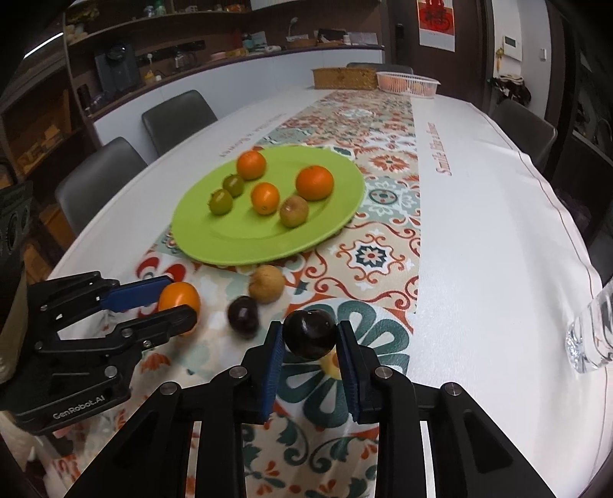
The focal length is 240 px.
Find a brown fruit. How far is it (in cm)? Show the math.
Position in the image: (294, 208)
Opposite edges: (280, 218), (307, 203)
Size in pixels = √((307 - 280)² + (218 - 203)²) = 31 px
Real size ≈ 2.8 cm
Depth = focal length × real size / size in pixels = 240 × 2.8 / 31 = 21.7 cm
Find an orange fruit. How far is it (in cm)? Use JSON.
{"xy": [313, 180], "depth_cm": 22.4}
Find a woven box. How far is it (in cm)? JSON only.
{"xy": [328, 78], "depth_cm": 74.9}
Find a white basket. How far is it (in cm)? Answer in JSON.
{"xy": [399, 83], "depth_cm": 63.8}
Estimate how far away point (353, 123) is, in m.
0.425
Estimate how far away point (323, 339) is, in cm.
10.6
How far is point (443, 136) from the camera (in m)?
0.371
